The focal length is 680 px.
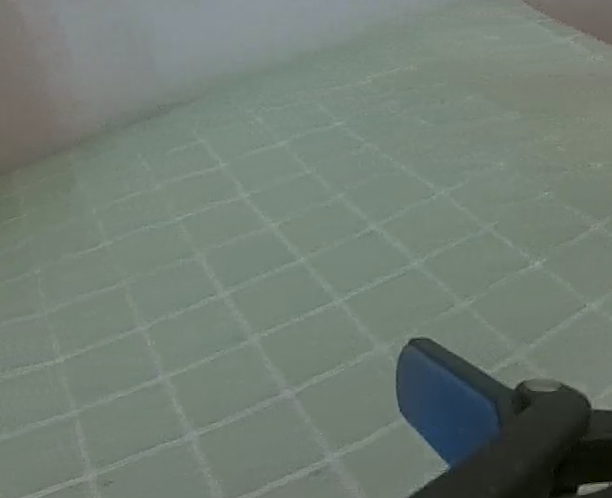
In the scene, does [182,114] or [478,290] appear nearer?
[478,290]

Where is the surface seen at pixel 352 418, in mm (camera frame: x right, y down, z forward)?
(16, 55, 223)

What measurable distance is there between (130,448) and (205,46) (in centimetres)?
31.1

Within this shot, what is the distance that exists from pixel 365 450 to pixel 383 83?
0.275 metres

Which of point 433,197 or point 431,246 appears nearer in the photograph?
point 431,246

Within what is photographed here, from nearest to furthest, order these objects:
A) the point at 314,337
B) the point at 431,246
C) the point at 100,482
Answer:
the point at 100,482, the point at 314,337, the point at 431,246

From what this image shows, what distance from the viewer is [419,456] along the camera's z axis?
20.5 cm

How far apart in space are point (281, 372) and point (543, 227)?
0.411ft

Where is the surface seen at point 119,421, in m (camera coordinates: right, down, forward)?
(-0.064, 0.062, 0.236)

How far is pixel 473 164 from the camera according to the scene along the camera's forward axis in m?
0.333

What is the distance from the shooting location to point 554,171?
1.026 ft

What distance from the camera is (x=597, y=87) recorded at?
376 mm

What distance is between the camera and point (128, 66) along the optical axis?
442 mm

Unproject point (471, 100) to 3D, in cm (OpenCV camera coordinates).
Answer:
(9.7, -8.3, 38.9)

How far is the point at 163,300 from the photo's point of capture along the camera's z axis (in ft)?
0.950

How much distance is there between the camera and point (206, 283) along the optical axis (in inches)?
11.60

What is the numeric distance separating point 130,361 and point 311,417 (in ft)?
0.257

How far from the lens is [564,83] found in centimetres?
38.7

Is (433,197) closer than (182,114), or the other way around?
(433,197)

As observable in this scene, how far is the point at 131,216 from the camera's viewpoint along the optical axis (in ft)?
1.145

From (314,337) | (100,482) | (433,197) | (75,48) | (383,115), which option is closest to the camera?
(100,482)

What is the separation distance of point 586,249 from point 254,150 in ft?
0.636

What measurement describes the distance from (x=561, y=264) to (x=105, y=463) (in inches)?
7.21
